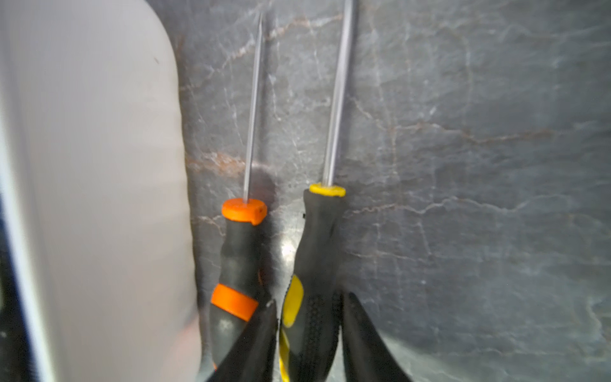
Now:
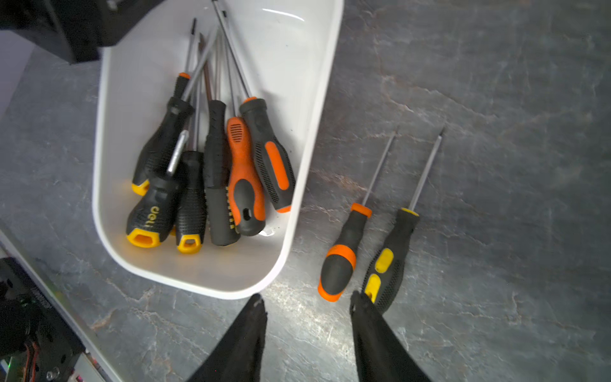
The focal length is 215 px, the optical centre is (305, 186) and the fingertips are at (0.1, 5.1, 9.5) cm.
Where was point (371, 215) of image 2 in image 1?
[269, 213]
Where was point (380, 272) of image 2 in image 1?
[287, 325]
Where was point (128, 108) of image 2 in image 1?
out of view
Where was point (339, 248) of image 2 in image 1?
[218, 293]
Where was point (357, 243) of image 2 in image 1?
[250, 273]
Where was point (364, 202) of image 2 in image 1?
[245, 195]
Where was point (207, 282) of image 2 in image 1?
out of view
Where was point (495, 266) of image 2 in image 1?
[538, 251]
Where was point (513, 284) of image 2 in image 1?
[587, 282]
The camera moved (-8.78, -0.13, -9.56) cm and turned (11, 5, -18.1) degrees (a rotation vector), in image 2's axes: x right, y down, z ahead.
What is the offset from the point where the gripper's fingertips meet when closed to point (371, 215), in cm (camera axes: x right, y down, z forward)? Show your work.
Same point in image 1: (269, 213)
Lens distortion: small
Without the rotation = (269, 213) rotated by (-11, -5, 18.1) degrees = (234, 240)
Disparity in x = 234 - 371 = -137 px
Pixels from centre = 234 - 305 = -71 px
Depth = (focal length · move right - pixels from centre · move ahead) / disparity = (215 · (-8.78) - (-71) · (-9.56)) / (-137) = (-1887.7 - 678.76) / (-137) = -2566.46 / (-137) = 18.7 cm
Right of the camera ≈ 5.7 cm
Down from the camera ≈ 2.3 cm
Offset = (right, down, depth) - fingertips = (5.7, 2.3, 18.7) - (0.1, 5.1, 9.5) = (5.6, -2.8, 9.2) cm
Between the fingers? no
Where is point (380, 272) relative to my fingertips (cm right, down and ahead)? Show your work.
Same point in image 1: (287, 325)
Lens distortion: small
Without the rotation = (287, 325) rotated by (-11, -5, 18.1) degrees = (206, 377)
Disparity in x = 206 - 380 = -174 px
Pixels from centre = 206 - 305 = -99 px
Depth = (focal length · move right - pixels from centre · move ahead) / disparity = (215 · (-8.78) - (-99) · (-9.56)) / (-174) = (-1887.7 - 946.44) / (-174) = -2834.14 / (-174) = 16.3 cm
Right of the camera ≈ 5.7 cm
Down from the camera ≈ 6.0 cm
Offset = (right, down, depth) - fingertips = (5.7, 6.0, 16.3) - (0.1, 5.1, 9.5) = (5.6, 0.9, 6.8) cm
Between the fingers? no
